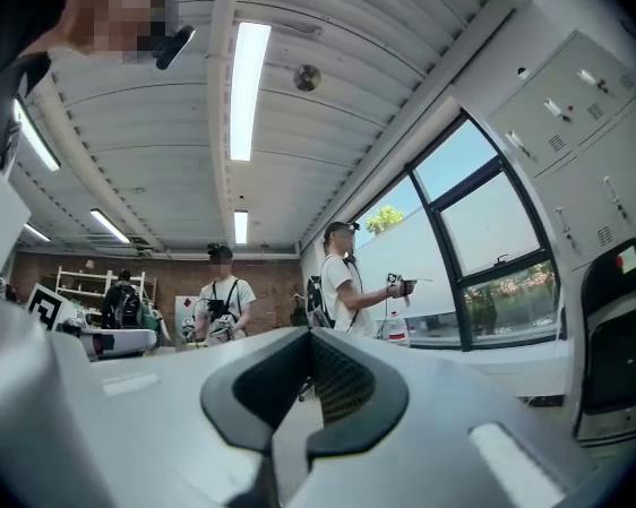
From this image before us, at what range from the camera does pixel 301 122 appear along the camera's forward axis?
4.959ft

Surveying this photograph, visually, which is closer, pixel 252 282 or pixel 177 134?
pixel 177 134

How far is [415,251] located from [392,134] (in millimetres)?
1394

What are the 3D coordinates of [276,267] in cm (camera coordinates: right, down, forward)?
(-105.8, 35.4, 430.9)

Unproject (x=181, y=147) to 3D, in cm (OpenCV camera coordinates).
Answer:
(-153.4, -118.3, 139.5)

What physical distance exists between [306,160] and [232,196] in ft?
4.226

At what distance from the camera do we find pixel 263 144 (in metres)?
1.681

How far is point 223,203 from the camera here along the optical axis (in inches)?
86.84

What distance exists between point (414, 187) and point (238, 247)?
3810mm

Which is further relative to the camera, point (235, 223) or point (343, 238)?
point (235, 223)

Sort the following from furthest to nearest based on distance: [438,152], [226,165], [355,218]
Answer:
[355,218], [226,165], [438,152]

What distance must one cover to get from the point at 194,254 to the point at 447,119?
493.0 cm

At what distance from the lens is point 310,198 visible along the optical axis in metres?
2.838

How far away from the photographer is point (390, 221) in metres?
2.257

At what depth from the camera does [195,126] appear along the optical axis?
4.029 feet

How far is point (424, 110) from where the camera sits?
1233 millimetres

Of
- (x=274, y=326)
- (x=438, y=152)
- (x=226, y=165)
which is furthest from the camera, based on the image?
(x=274, y=326)

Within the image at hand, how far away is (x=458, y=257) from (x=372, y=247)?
1.310 m

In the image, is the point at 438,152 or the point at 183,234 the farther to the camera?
the point at 183,234

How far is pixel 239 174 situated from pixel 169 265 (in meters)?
2.952

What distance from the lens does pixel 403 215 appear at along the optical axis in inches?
80.69

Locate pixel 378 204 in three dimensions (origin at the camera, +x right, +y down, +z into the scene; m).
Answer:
(0.924, -0.750, 2.461)

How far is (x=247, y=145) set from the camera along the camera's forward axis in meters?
1.291
